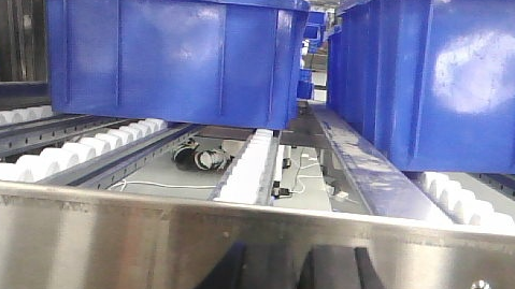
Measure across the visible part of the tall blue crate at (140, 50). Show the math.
Actual span ≈ 32.9 cm
Endpoints: (49, 43), (298, 64)
Span in pixels = √((298 − 49)² + (64 − 43)²) = 250 px
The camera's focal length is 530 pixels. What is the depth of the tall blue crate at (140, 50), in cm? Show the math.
Depth = focal length × actual span ÷ span in pixels = 530 × 32.9 ÷ 250 = 69.7 cm
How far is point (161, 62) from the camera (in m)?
0.701
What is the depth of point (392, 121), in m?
0.491
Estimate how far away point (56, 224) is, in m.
0.221
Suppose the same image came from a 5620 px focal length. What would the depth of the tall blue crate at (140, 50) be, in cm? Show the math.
Depth = focal length × actual span ÷ span in pixels = 5620 × 32.9 ÷ 250 = 739.6 cm
